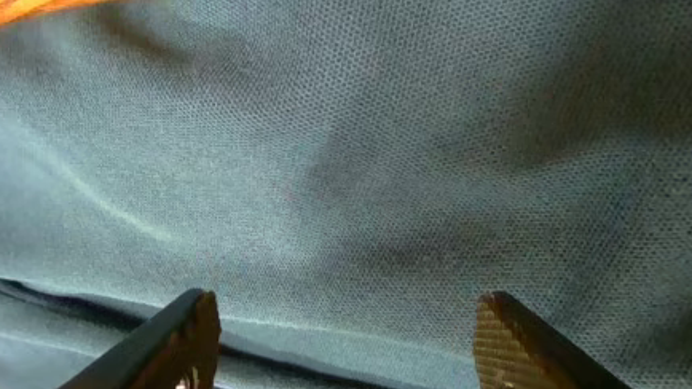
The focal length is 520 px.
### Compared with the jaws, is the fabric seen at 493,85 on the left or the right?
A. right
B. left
A

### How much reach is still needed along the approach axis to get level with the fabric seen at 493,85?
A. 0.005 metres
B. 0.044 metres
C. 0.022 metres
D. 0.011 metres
B

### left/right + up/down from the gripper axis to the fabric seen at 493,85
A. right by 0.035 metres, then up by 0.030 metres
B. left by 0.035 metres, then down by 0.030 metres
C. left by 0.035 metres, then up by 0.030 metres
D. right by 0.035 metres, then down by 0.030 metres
A

